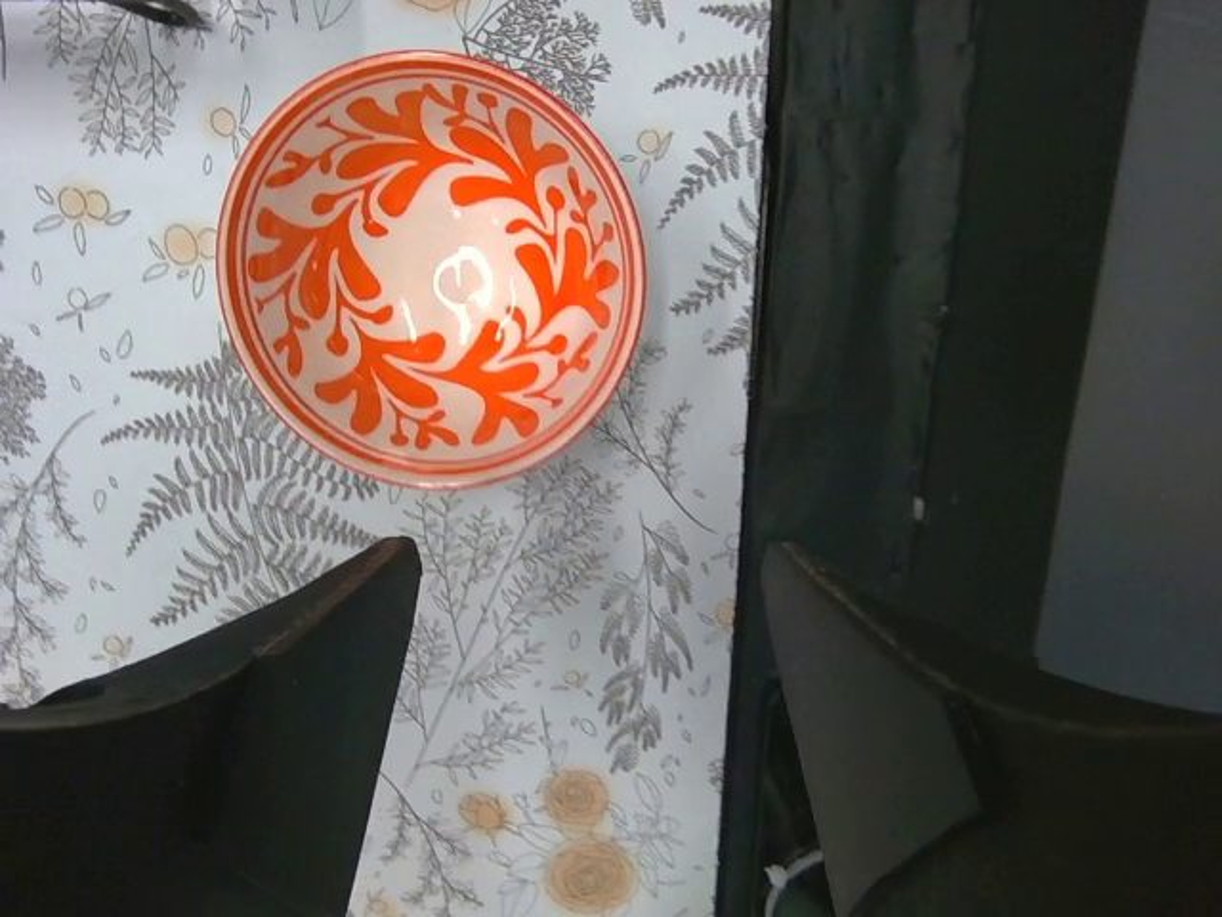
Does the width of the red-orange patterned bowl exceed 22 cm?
no
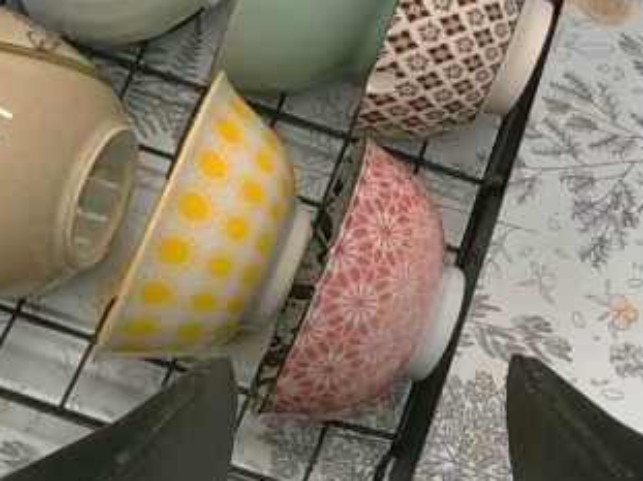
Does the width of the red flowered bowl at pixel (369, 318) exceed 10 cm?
no
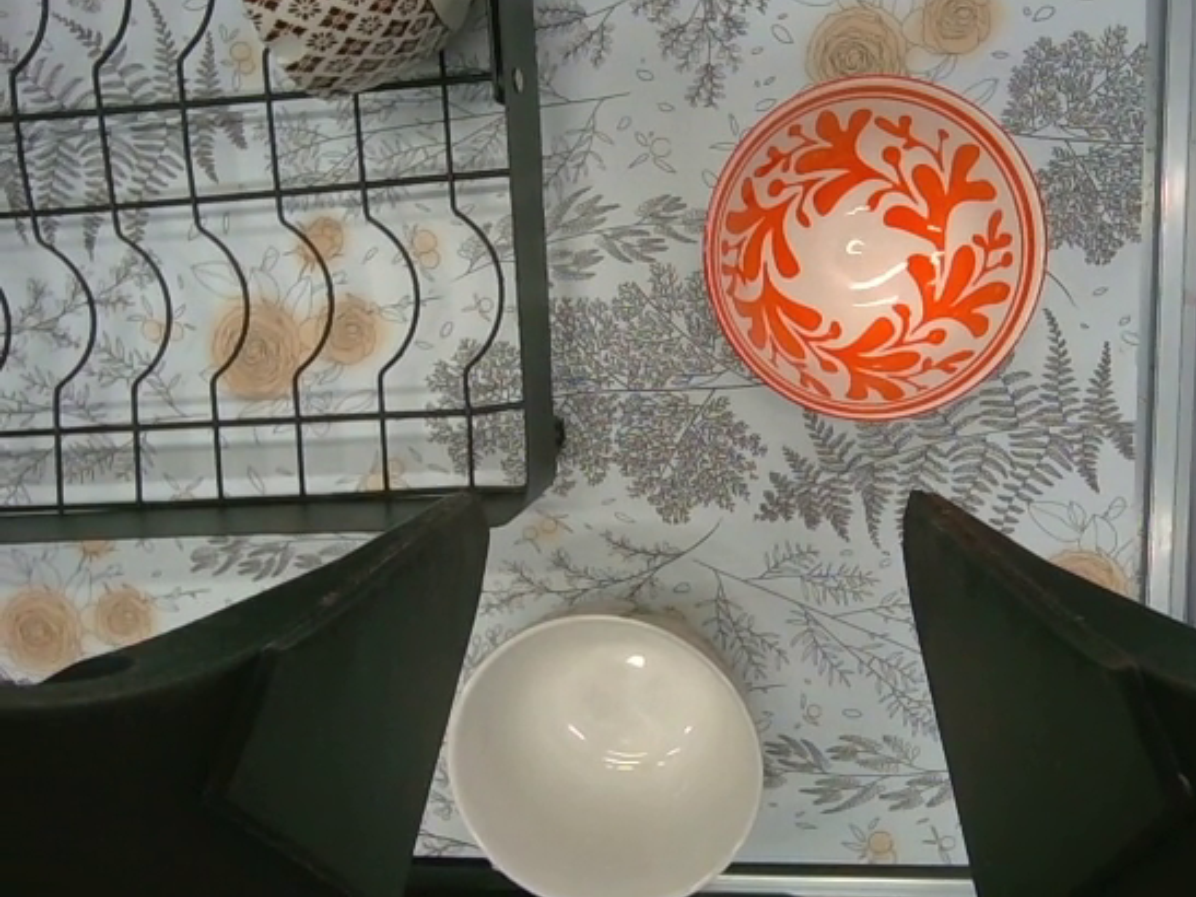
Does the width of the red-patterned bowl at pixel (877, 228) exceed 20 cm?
no
